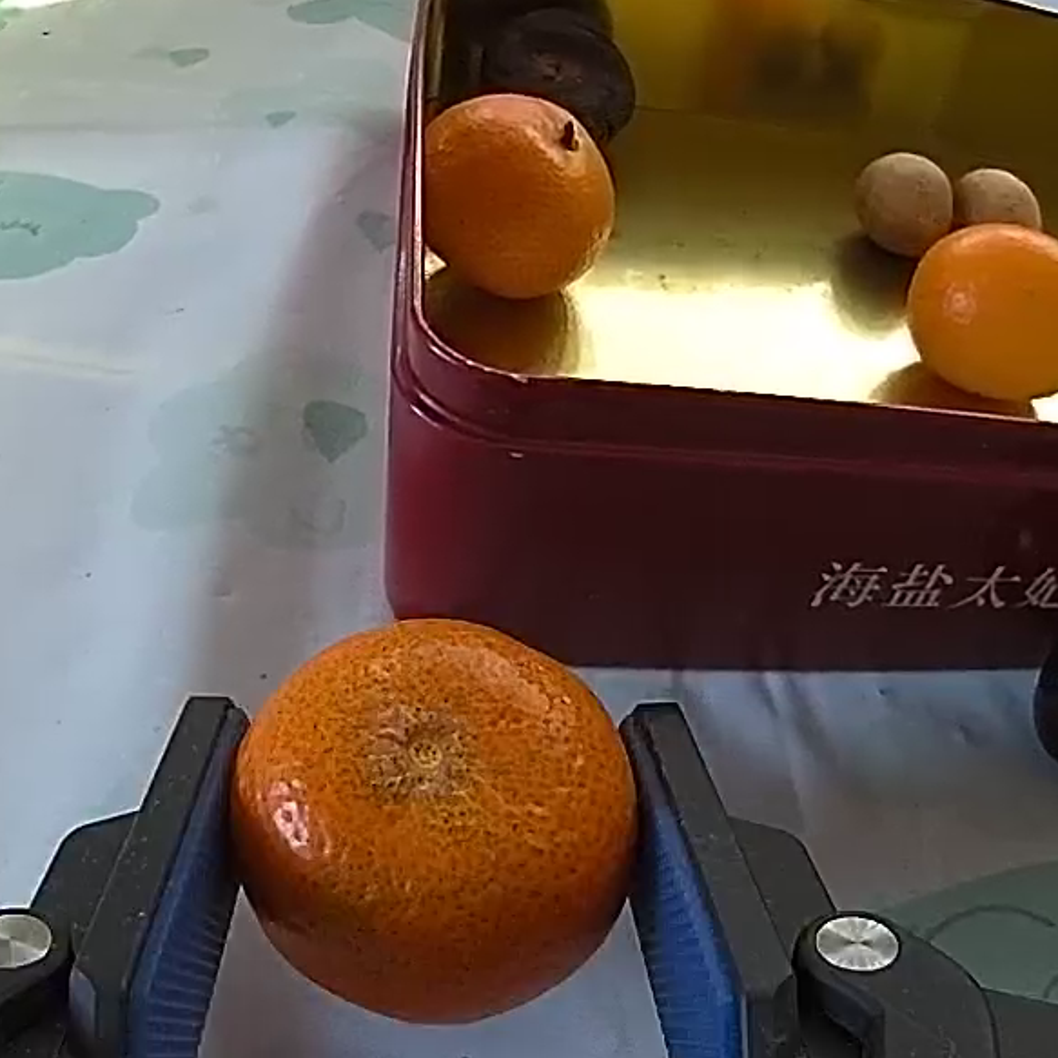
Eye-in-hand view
> Between the red toffee tin seen at (969, 519) and the image centre, which has the larger pixel x-coordinate, the object or the centre?
the object
> Turned upside down by a half turn, would the image show the red toffee tin seen at (969, 519) in its left half?
yes
